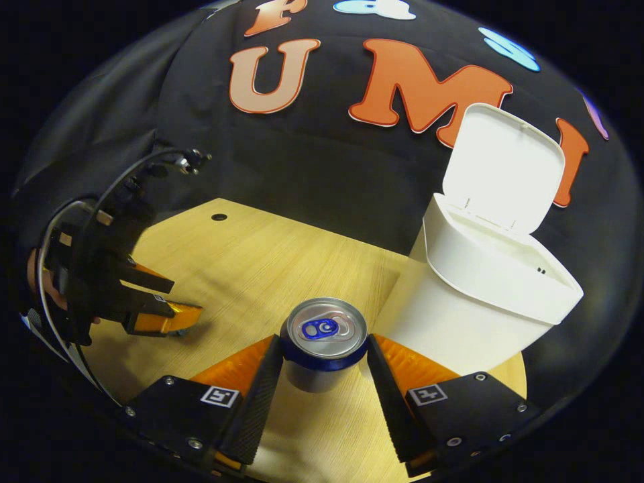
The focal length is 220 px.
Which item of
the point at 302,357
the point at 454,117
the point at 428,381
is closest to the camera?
the point at 428,381

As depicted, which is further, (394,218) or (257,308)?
(394,218)

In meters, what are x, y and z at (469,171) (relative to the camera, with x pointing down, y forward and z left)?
(-0.119, 0.245, -0.217)

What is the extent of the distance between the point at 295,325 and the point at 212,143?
2.223ft

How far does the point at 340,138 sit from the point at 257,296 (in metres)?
0.436

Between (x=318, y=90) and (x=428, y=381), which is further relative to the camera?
(x=318, y=90)

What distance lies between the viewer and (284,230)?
0.601 m

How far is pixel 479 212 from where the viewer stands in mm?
268

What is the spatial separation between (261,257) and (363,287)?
0.240 metres

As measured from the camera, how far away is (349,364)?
10.7 centimetres

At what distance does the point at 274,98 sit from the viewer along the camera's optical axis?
436 millimetres

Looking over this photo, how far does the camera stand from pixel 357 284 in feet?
1.487

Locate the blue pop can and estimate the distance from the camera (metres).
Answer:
(325, 339), 0.113 metres

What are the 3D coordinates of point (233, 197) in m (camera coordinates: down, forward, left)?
(-0.178, 0.698, 0.310)

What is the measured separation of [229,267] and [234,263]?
0.017 meters

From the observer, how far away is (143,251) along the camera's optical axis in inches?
14.93

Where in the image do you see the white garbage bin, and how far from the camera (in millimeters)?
(481, 315), 144 millimeters

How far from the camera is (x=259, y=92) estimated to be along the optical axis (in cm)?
43.1

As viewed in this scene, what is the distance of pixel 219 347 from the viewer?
0.253 m
